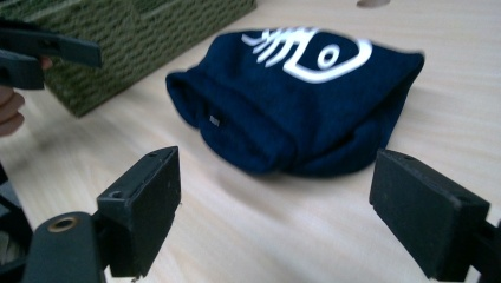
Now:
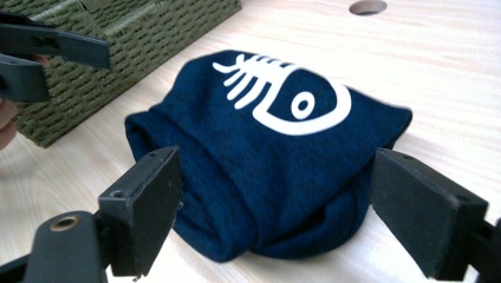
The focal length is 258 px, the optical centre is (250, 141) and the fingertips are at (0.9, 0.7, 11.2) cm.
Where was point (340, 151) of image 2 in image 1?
[365, 84]
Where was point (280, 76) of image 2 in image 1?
[305, 37]
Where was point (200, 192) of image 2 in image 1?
[241, 124]
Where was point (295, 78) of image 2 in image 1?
[320, 37]
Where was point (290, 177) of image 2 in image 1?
[321, 110]
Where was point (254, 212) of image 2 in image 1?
[292, 134]
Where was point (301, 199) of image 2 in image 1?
[333, 124]
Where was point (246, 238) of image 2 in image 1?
[287, 152]
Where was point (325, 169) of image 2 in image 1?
[353, 99]
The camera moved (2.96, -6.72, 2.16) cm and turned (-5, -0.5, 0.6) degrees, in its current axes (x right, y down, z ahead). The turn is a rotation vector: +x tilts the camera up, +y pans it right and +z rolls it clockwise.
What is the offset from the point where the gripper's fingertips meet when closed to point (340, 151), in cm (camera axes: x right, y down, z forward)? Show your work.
Same point in image 1: (365, 84)
Lens distortion: small
Without the rotation = (365, 84) rotated by (5, 0.5, -0.6) degrees = (370, 58)
Disparity in y = 58 - 151 = -93 px
Pixels from centre = 58 - 141 = -83 px
Depth = (focal length * move down - pixels from centre * move ahead) / disparity = (258 * (-6.72) - (-83) * 2.16) / (-93) = (-1733.76 - (-179.28)) / (-93) = -1554.48 / (-93) = 16.7 cm
Right of the camera = (x - centre x) * depth / focal length = (340 - 250) * 16.7 / 258 = 5.8 cm
Down from the camera = (y - centre y) * depth / focal length = (151 - 141) * 16.7 / 258 = 0.6 cm
Offset = (right, down, depth) - fingertips = (5.8, 0.6, 16.7) - (0.9, 0.7, 11.2) = (4.9, -0.1, 5.5) cm
Between the fingers? no
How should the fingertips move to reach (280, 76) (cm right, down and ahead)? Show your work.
Same point in image 1: (305, 37)
Lens distortion: small
Without the rotation = (305, 37) rotated by (5, 0.5, -0.6) degrees = (308, 9)
Disparity in y = 9 - 76 = -67 px
Pixels from centre = 9 - 141 = -132 px
Depth = (focal length * move down - pixels from centre * move ahead) / disparity = (258 * (-6.72) - (-132) * 2.16) / (-67) = (-1733.76 - (-285.12)) / (-67) = -1448.64 / (-67) = 21.6 cm
Right of the camera = (x - centre x) * depth / focal length = (280 - 250) * 21.6 / 258 = 2.5 cm
Down from the camera = (y - centre y) * depth / focal length = (76 - 141) * 21.6 / 258 = -5.4 cm
Offset = (right, down, depth) - fingertips = (2.5, -5.4, 21.6) - (0.9, 0.7, 11.2) = (1.6, -6.1, 10.4) cm
Between the fingers? no
